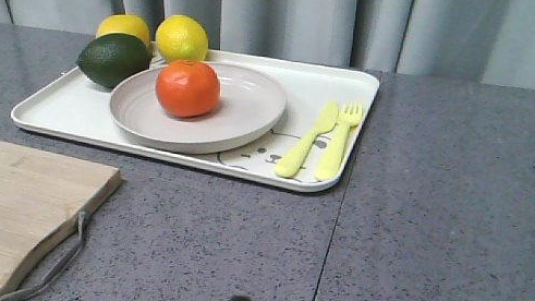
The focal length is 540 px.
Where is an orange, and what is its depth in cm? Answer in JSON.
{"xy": [187, 86], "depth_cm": 57.2}
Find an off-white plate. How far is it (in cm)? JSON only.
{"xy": [251, 107], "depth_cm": 62.2}
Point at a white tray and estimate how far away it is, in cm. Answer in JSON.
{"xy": [69, 108], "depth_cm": 63.8}
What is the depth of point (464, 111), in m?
0.621
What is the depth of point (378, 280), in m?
0.409
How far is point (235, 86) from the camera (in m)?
0.675
